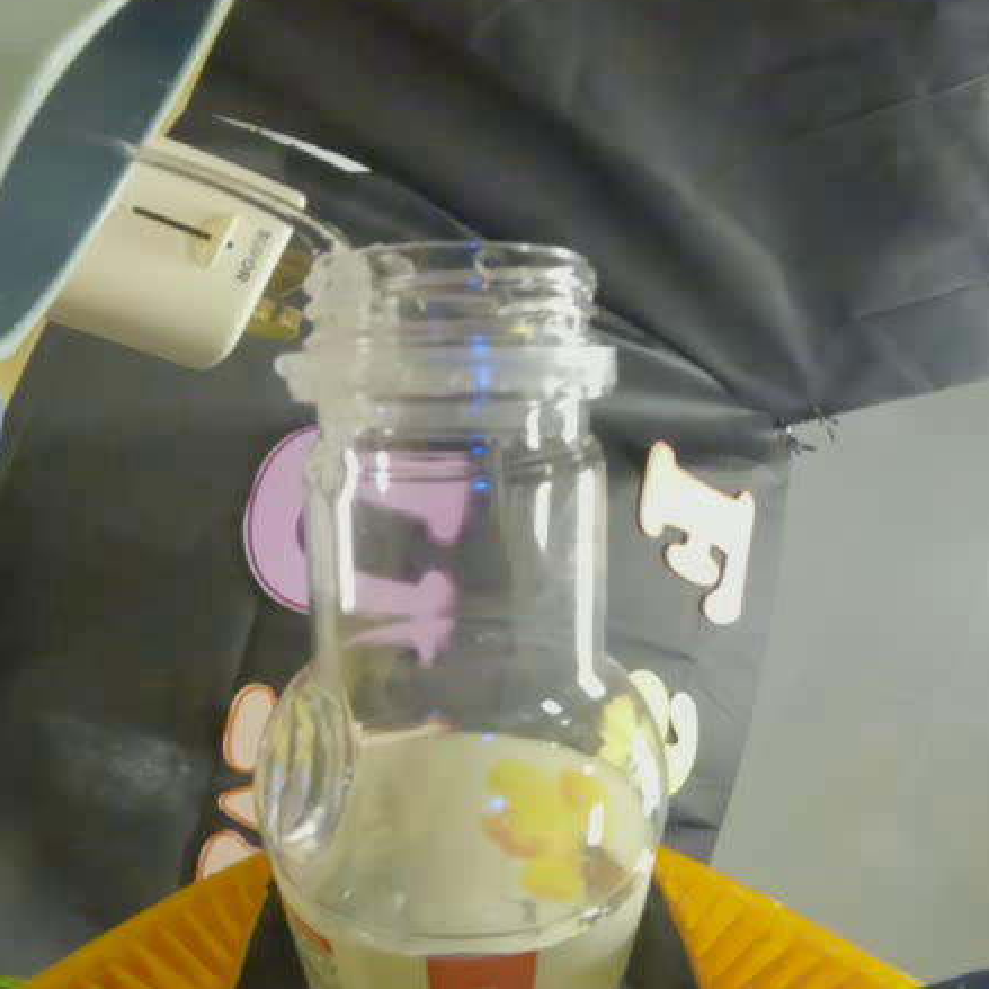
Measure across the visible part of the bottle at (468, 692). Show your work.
True span ≈ 4.9 cm
Edge pixels: (284, 692), (636, 692)
Span in the image = 636 − 284 = 352 px
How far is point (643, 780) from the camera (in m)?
0.098
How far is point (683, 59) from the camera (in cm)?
61.3
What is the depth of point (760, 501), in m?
1.530
